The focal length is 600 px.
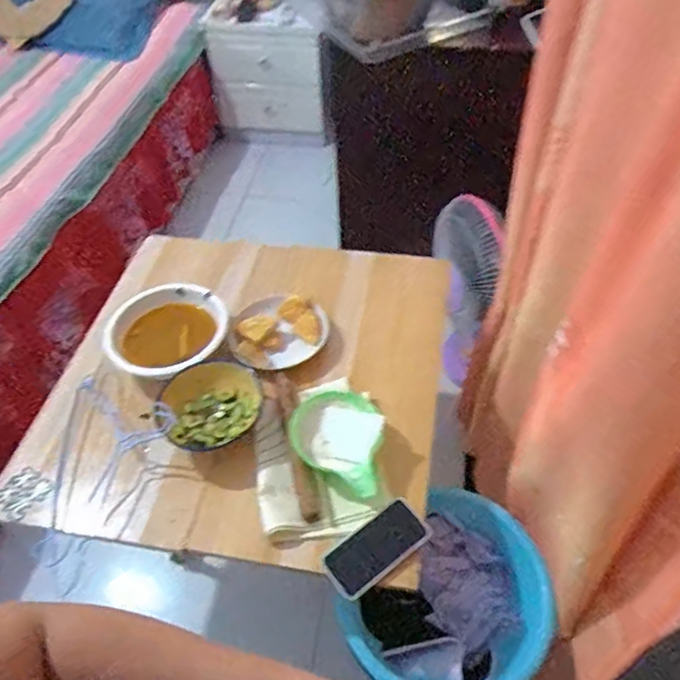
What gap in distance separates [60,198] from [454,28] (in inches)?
40.64

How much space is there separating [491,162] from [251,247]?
674 millimetres

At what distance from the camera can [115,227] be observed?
1854 mm

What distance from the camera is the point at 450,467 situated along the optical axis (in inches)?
60.22

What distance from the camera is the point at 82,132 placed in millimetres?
1736

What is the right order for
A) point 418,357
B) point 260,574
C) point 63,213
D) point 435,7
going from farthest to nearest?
point 63,213 → point 435,7 → point 418,357 → point 260,574

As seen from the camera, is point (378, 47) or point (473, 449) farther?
point (473, 449)

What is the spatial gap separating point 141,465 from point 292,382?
0.930 ft

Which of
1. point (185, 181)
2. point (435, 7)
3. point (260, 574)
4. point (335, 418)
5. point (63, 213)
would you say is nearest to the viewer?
point (260, 574)

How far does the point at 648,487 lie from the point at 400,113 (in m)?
1.086

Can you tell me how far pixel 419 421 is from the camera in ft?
3.430

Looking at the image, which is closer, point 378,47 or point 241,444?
point 241,444

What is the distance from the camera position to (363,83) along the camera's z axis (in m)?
1.374

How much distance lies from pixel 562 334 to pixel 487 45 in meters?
0.952

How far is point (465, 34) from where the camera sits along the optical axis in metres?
1.324

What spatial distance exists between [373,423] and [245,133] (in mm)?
1690

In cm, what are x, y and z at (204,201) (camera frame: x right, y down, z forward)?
(-50.7, -51.8, 224.4)

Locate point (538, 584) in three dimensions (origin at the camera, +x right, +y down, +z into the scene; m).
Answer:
(0.332, 0.411, 0.994)

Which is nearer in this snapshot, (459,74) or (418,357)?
(418,357)

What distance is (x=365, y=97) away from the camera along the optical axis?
140.0cm

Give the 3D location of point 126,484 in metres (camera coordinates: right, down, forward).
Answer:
(-0.339, 0.228, 0.941)

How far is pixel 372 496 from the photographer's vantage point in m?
0.899

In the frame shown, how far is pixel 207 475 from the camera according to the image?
3.109ft
